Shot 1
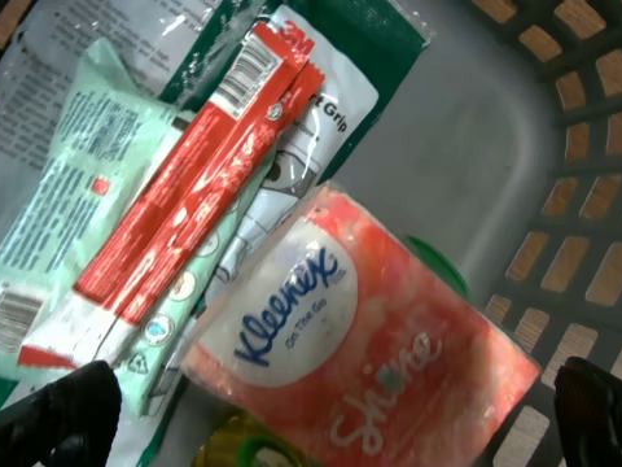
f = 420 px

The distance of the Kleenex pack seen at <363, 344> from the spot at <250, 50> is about 120 mm.
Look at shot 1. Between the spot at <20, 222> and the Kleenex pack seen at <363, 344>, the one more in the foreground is the Kleenex pack seen at <363, 344>.
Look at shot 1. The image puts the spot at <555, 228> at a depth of 185 mm.
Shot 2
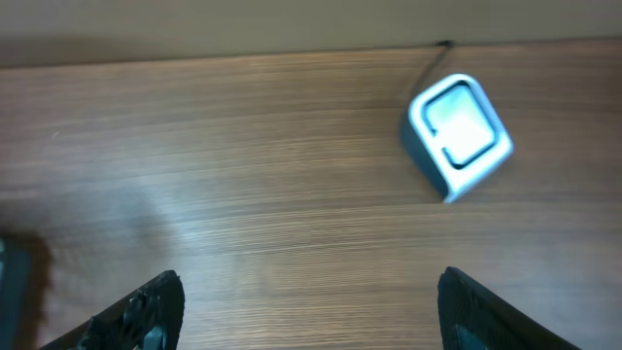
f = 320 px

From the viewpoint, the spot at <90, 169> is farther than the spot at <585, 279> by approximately 59 mm.
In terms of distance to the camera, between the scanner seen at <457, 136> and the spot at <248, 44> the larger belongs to the spot at <248, 44>.
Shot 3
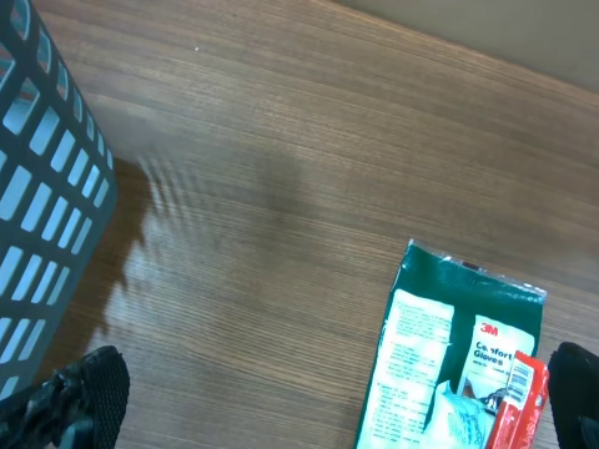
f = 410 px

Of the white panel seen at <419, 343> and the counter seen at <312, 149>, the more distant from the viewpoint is the counter.
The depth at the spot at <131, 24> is 415 mm.
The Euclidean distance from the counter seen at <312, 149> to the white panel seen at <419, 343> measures 199 mm.
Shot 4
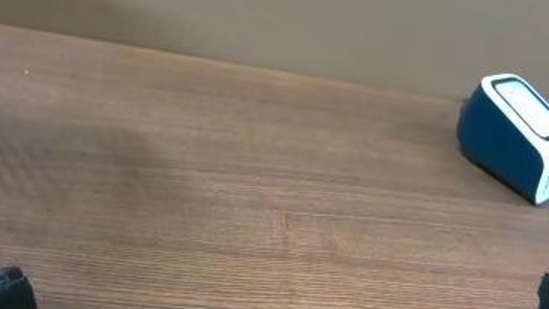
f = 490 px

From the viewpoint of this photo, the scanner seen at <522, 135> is 468 mm away.
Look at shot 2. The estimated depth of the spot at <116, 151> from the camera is 427 mm.
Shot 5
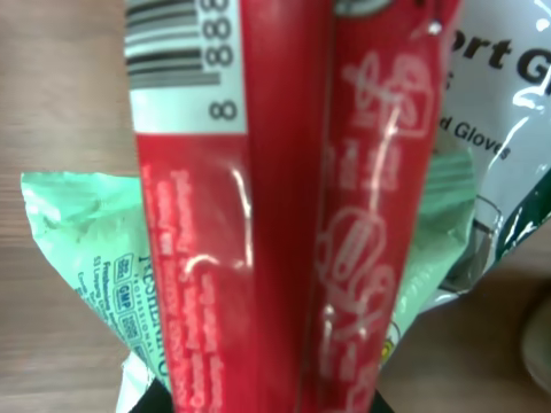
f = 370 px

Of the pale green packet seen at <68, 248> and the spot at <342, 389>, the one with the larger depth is the pale green packet seen at <68, 248>.
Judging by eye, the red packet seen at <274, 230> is 59 mm from the camera.
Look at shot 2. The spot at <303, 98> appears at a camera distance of 441 mm.
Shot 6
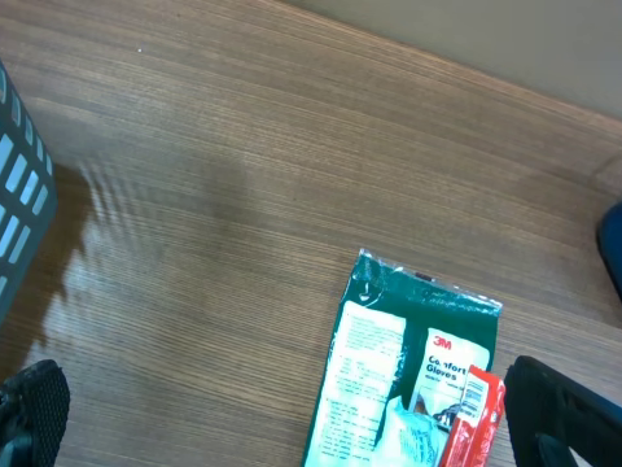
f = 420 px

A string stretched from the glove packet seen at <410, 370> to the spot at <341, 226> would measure 132 mm.
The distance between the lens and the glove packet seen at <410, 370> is 334 mm.
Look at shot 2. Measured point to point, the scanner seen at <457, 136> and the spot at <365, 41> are 201 mm apart.
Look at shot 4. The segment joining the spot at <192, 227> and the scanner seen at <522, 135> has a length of 328 mm.
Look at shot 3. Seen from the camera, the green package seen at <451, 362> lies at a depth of 318 mm.
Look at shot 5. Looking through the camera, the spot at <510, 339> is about 213 mm away.
